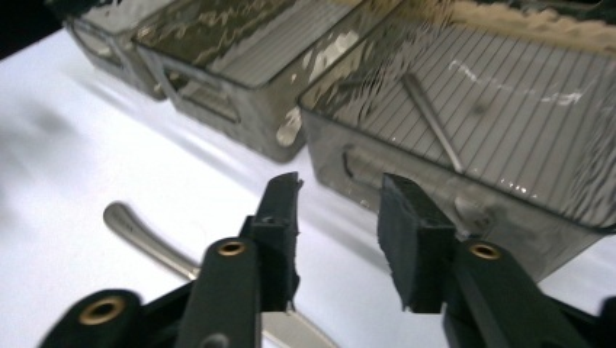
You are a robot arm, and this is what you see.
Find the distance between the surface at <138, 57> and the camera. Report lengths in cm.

Estimated at 29.2 cm.

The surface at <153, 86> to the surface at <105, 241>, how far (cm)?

approx 16.4 cm

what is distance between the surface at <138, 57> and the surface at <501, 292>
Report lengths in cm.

About 33.1 cm.

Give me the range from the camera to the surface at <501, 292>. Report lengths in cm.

About 5.5 cm.

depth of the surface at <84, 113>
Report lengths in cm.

About 33.8 cm.

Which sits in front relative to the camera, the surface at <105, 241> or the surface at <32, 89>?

Looks like the surface at <105, 241>.

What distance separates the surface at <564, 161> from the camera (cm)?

Its depth is about 21.6 cm.

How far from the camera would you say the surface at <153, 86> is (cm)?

That's 32.0 cm.

